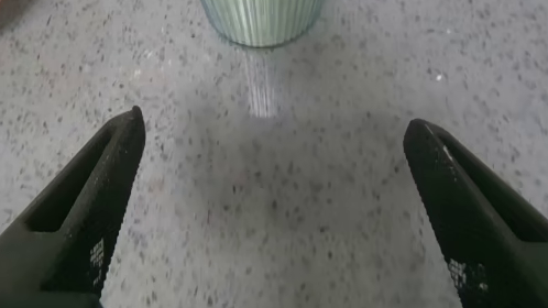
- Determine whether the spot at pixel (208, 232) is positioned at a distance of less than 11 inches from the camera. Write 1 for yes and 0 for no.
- 1
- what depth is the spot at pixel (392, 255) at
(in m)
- I'd estimate 0.182 metres.
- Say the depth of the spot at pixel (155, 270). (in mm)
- That's 180 millimetres.
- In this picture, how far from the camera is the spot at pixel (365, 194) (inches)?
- The camera is 7.4 inches from the spot at pixel (365, 194).
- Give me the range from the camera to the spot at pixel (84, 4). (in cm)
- About 21.2 centimetres.
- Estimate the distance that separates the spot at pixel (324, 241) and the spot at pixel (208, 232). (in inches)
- About 2.3 inches.
